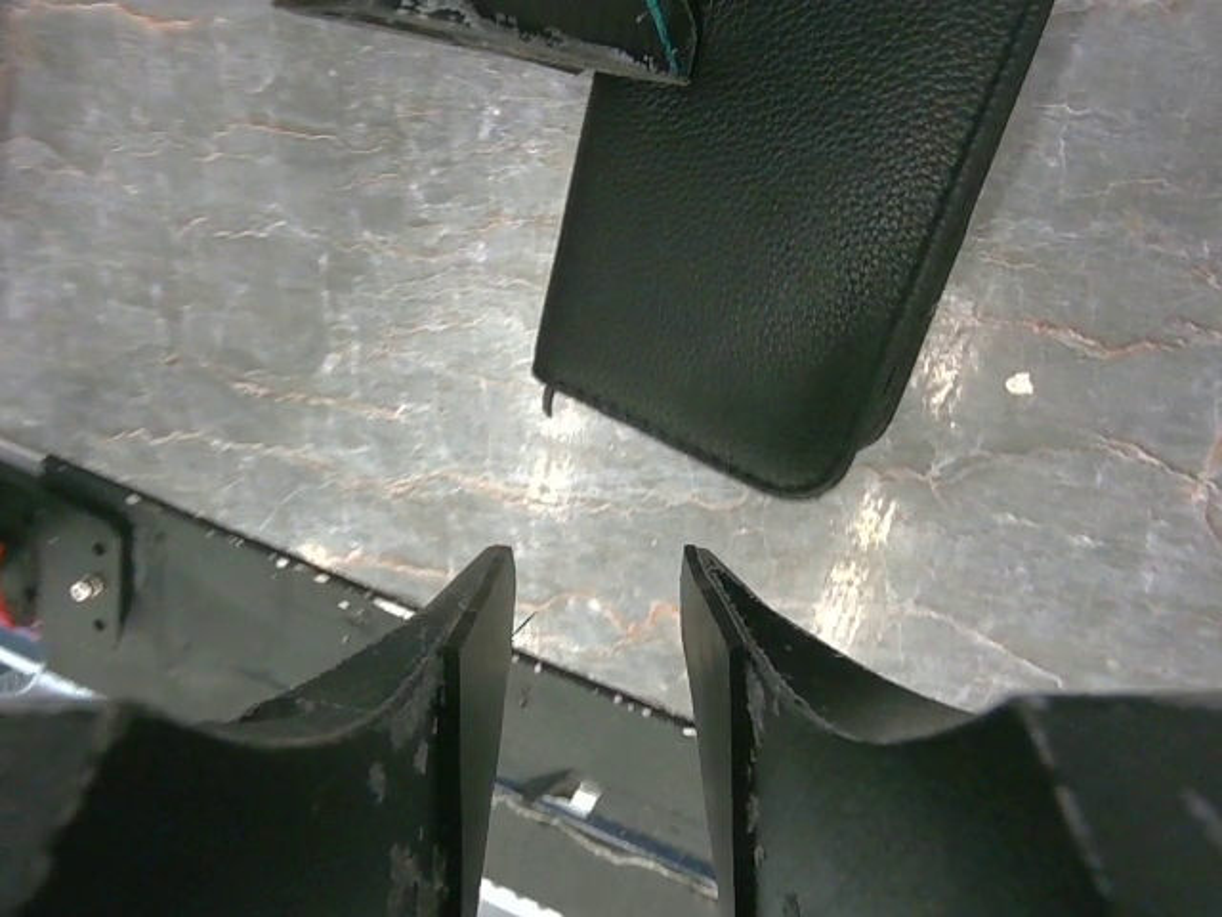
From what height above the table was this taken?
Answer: Around 230mm
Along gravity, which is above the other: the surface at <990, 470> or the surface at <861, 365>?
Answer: The surface at <861, 365>
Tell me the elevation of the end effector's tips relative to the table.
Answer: Around 100mm
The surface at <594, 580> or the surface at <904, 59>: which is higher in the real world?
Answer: The surface at <904, 59>
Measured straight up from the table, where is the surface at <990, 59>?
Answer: Around 26mm
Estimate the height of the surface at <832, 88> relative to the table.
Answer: Around 23mm
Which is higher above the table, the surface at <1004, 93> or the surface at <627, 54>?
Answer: The surface at <627, 54>
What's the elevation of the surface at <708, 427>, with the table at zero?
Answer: Around 28mm
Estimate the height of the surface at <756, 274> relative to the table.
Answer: Around 25mm
